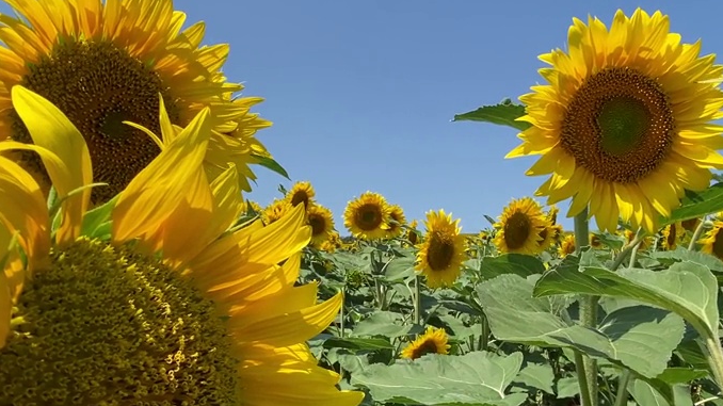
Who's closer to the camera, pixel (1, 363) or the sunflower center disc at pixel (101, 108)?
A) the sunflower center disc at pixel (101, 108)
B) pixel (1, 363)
B)
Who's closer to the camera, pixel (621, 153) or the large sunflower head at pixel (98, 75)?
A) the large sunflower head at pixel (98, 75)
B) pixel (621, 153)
A)
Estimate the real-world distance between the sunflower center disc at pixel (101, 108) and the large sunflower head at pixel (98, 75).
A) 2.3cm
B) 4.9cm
A)
